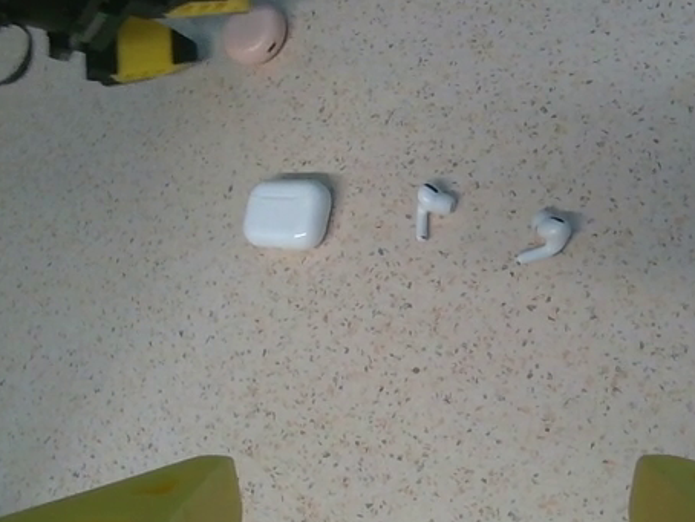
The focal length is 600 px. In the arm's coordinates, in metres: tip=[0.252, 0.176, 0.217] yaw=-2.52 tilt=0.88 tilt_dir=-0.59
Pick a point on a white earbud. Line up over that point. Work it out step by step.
White earbud: at (553, 227)
Spot straight below the gripper: (613, 476)
Gap right in the picture ~ -0.015 m
Gap up in the picture ~ 0.119 m
Picture right, in the arm's axes = (cos(yaw), sin(yaw)) = (cos(-2.52), sin(-2.52)) = (-0.813, -0.582)
Picture up, in the arm's axes = (-sin(yaw), cos(yaw)) = (0.582, -0.813)
Move = gap right * picture right + gap up * picture up = -0.015 * (-0.813, -0.582) + 0.119 * (0.582, -0.813) = (0.081, -0.088) m
Goal = tip + move = (0.252, 0.176) + (0.081, -0.088) = (0.333, 0.088) m
Distance to move = sqrt(0.081**2 + (-0.088)**2) = 0.120 m
Lined up already (within 0.02 m)? 0.120 >= 0.02, so no
